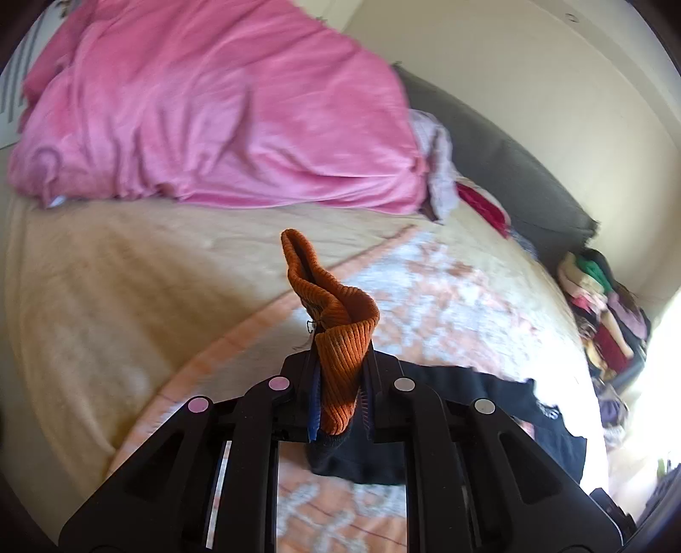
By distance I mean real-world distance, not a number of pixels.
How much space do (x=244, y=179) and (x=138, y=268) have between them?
0.174m

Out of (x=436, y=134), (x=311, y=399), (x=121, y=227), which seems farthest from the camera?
(x=436, y=134)

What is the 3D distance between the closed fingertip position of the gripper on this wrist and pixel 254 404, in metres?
0.070

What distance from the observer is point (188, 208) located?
0.984 ft

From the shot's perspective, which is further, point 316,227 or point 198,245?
point 316,227

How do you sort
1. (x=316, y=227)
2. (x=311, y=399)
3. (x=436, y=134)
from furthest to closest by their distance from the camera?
1. (x=436, y=134)
2. (x=316, y=227)
3. (x=311, y=399)

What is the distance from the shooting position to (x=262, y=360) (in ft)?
0.669

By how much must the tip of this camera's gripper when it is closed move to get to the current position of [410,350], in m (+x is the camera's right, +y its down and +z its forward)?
(0.084, 0.059, 0.164)

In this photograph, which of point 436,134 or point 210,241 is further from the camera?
point 436,134

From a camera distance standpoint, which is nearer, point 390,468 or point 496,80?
point 390,468

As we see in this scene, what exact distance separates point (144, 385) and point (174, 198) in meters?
0.254

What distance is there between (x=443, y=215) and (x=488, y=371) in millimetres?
535

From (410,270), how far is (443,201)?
465 mm

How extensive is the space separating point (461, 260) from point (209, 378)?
628mm

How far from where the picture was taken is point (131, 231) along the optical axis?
225 millimetres

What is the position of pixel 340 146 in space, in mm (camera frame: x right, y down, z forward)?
(1, -180, 349)

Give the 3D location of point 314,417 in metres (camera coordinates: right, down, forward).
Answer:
(-0.007, 0.042, 0.068)

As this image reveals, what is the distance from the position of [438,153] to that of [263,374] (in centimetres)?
76.0

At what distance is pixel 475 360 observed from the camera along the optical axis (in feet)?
1.115

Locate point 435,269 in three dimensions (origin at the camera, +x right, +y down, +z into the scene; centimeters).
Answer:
(17.9, -0.3, 46.8)

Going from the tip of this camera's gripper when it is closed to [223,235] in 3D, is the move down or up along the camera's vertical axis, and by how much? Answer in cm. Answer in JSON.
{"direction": "up", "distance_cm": 7.9}

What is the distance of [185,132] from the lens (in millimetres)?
220

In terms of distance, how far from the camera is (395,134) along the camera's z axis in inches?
16.80

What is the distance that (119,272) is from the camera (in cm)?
18.4

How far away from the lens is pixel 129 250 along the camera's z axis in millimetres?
207

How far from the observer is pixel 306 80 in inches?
10.43

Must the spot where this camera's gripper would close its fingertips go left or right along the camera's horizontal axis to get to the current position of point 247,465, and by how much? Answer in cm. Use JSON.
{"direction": "left", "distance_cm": 2.0}
